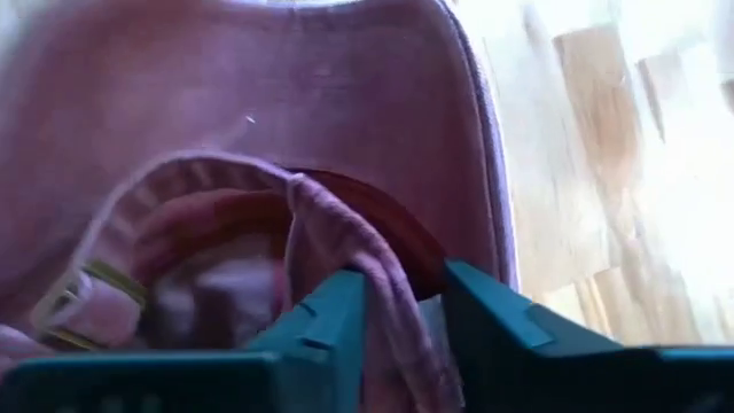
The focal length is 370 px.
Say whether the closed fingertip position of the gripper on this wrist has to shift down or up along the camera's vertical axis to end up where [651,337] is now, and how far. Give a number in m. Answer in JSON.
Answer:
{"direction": "down", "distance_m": 0.045}

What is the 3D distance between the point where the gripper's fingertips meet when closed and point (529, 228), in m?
0.090

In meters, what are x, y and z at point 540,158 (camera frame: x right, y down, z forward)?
(0.080, -0.024, 0.178)

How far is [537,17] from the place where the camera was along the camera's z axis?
0.184 meters

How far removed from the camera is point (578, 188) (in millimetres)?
180

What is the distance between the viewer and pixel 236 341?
0.407 ft

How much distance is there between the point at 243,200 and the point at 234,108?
4.5cm

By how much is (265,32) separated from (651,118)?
0.194 meters

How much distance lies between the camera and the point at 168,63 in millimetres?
148

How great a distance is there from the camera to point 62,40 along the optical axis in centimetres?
13.9

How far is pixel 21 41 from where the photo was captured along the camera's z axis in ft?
0.443

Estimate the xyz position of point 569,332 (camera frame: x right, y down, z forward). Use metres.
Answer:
(0.034, 0.021, 0.064)

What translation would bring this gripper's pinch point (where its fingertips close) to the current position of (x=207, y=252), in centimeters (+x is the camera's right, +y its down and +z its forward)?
(-7.0, -0.3, 2.3)

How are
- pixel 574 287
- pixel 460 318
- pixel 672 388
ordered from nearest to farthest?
pixel 672 388, pixel 460 318, pixel 574 287

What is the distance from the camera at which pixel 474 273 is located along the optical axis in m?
0.092

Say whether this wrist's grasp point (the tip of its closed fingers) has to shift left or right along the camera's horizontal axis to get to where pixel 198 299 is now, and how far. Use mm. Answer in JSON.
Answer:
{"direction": "left", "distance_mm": 71}

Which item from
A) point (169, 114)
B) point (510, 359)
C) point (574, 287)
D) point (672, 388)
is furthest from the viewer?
point (574, 287)

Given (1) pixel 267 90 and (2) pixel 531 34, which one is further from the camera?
(2) pixel 531 34

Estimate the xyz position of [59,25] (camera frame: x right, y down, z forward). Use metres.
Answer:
(-0.118, -0.069, 0.138)

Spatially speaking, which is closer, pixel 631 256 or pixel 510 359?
pixel 510 359

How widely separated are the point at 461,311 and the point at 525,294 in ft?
0.323

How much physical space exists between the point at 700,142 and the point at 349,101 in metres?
0.187

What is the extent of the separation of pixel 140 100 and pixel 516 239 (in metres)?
0.171

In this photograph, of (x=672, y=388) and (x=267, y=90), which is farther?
(x=267, y=90)

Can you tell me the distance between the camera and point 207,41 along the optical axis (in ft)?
0.494

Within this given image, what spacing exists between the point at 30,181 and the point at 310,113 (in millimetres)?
104

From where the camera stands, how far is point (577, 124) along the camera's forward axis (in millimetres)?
183
